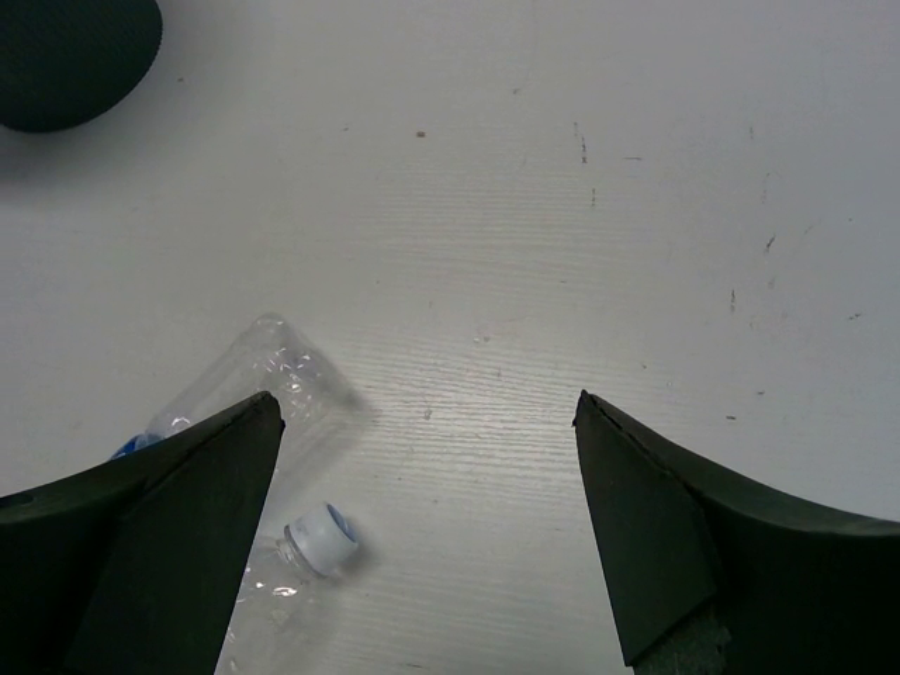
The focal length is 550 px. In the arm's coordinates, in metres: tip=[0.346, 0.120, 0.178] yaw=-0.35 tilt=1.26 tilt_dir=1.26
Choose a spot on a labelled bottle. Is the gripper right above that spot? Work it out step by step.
Labelled bottle: pixel (238, 373)
Spot straight below the gripper: (482, 485)
Error right in the image ≈ -0.151 m
Error up in the image ≈ 0.069 m
Image right, in the arm's axes = (cos(yaw), sin(yaw)) = (cos(-0.35), sin(-0.35)) = (0.939, -0.343)
Image up, in the arm's axes = (-sin(yaw), cos(yaw)) = (0.343, 0.939)
Move = error right × image right + error up × image up = -0.151 × (0.939, -0.343) + 0.069 × (0.343, 0.939) = (-0.118, 0.117) m
New position = tip + move = (0.346, 0.120) + (-0.118, 0.117) = (0.228, 0.237) m
Distance to move = √((-0.118)² + 0.117²) = 0.166 m
Lined up (within 0.02 m)? 0.166 ≥ 0.02, so no
